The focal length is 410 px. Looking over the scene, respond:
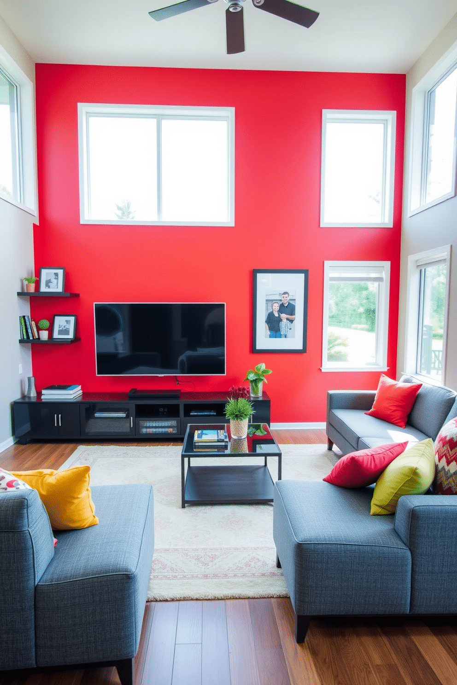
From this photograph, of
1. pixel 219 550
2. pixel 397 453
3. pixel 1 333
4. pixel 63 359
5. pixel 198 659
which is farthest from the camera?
pixel 63 359

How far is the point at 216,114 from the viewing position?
4559 mm

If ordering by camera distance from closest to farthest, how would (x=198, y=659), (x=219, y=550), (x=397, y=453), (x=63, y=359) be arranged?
(x=198, y=659) < (x=397, y=453) < (x=219, y=550) < (x=63, y=359)

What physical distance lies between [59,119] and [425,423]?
186 inches

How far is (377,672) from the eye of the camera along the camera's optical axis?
1554mm

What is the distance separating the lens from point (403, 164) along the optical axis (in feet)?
15.3

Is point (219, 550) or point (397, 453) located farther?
point (219, 550)

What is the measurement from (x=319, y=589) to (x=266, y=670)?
0.35 meters

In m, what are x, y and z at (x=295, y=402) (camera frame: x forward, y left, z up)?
(4.82, -0.78, -0.70)

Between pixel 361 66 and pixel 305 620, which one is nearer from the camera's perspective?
pixel 305 620

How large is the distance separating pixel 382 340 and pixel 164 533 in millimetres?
3424

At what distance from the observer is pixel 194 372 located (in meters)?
4.58

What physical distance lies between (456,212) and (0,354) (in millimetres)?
4353

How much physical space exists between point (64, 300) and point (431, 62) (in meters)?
4.49

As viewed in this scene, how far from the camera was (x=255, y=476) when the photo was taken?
323 centimetres

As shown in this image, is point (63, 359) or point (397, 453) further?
point (63, 359)

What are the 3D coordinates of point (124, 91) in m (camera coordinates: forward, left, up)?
(4.46, 1.13, 2.73)

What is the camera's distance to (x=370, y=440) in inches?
121

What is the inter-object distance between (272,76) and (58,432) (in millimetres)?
4460

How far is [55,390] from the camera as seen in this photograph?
169 inches

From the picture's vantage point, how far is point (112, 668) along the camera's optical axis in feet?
5.18

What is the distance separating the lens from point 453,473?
184cm

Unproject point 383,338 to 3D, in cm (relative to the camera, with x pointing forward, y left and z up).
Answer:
(484, -182, 5)
